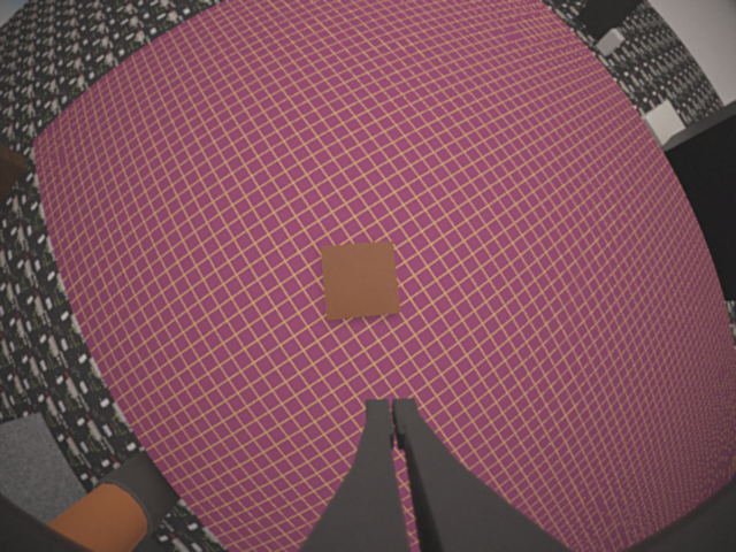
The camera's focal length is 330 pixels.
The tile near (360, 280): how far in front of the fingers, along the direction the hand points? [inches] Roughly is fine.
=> Roughly 8 in.
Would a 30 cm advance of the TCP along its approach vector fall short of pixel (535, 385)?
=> no
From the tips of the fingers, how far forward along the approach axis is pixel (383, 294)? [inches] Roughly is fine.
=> 8 in or so.
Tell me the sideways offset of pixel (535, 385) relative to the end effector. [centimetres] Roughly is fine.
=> Maybe 18 cm right.
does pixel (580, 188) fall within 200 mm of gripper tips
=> no
